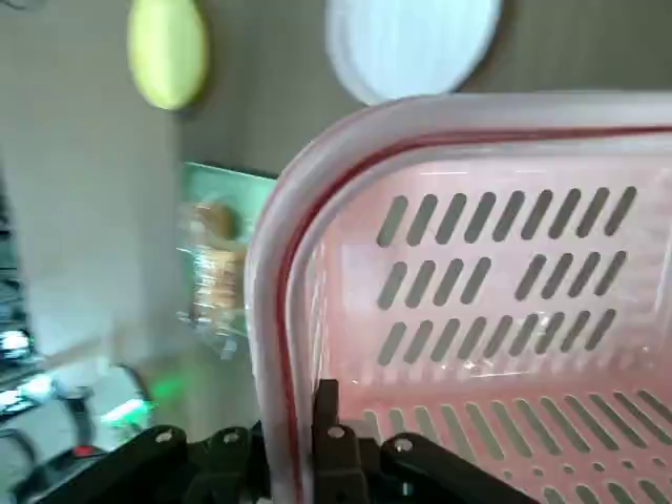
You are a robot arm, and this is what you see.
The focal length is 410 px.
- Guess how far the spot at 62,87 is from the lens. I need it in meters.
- Around 0.867 meters.
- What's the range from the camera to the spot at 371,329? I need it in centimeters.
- Around 23.4 centimeters.
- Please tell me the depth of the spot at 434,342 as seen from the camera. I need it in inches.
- Around 9.5 inches.
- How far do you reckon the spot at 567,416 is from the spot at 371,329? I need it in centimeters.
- Around 12.5 centimeters.
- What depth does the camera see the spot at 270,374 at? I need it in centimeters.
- Around 9.9 centimeters.
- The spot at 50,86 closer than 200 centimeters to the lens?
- Yes.
